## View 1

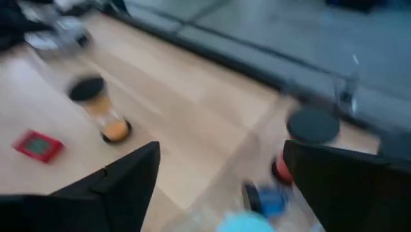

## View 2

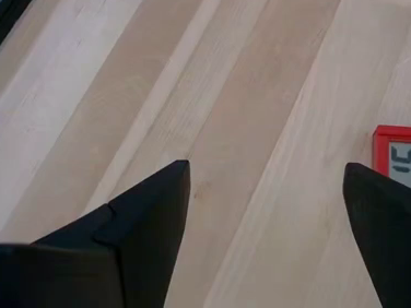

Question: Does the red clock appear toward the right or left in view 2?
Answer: Right.

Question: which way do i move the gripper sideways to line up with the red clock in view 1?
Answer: Left.

